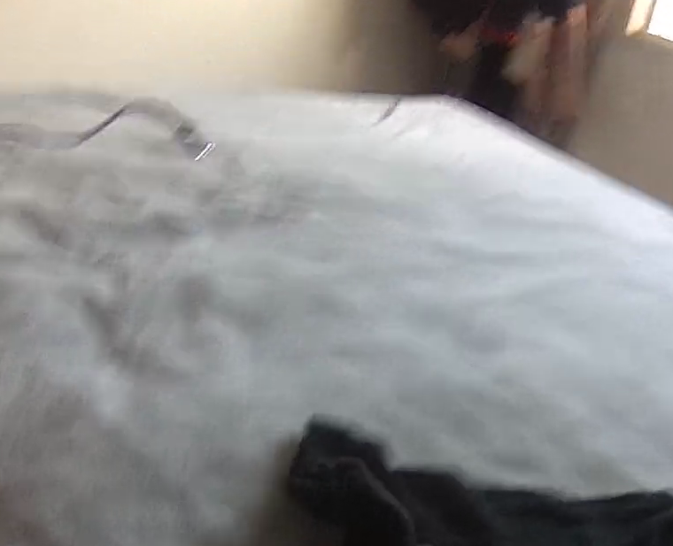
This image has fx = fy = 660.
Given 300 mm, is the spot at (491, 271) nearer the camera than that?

no

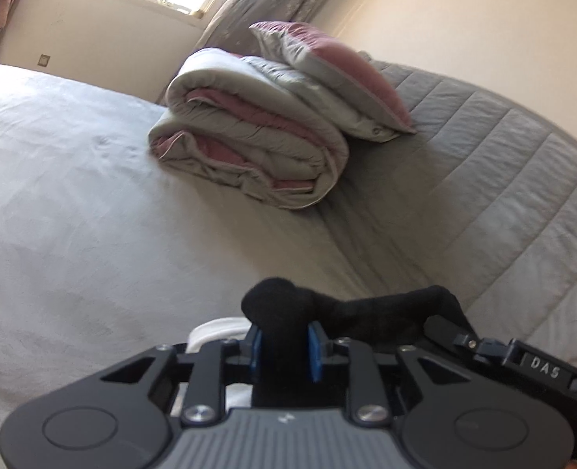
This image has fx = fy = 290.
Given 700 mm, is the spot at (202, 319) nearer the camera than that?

yes

